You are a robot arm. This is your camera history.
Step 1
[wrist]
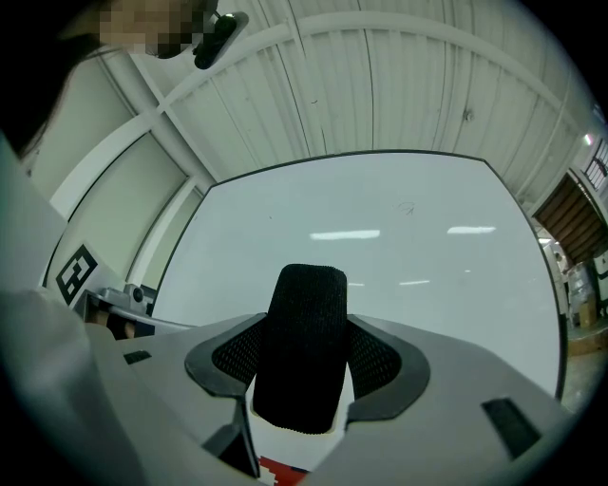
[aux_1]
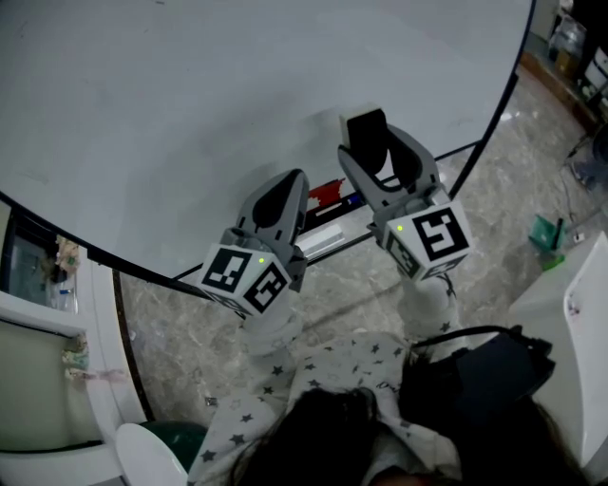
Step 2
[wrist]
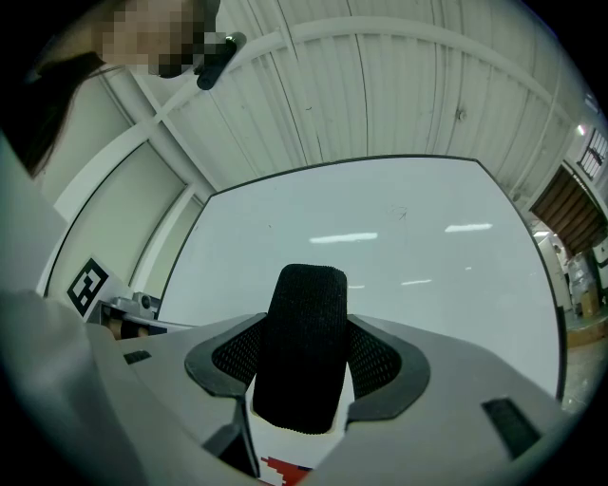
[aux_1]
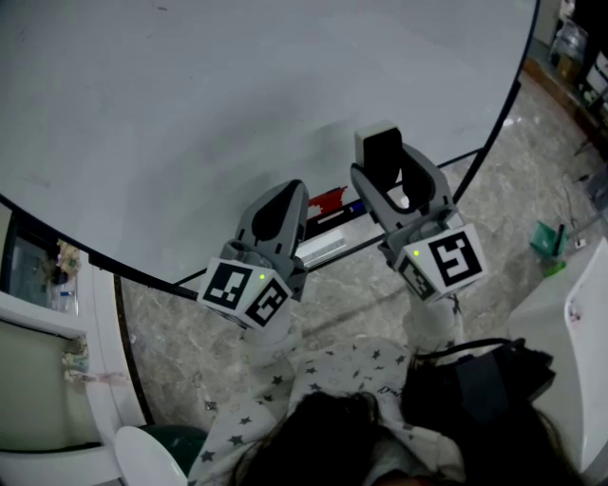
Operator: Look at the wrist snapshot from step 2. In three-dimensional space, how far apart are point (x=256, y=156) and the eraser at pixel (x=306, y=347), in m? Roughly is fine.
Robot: ~1.80 m
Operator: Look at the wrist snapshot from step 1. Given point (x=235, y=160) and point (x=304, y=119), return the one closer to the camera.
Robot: Point (x=304, y=119), I think.
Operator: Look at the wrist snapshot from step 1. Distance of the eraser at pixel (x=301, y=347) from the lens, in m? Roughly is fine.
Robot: The camera is 0.08 m from the eraser at pixel (x=301, y=347).
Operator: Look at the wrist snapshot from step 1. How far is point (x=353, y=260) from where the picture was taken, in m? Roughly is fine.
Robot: Roughly 0.25 m.
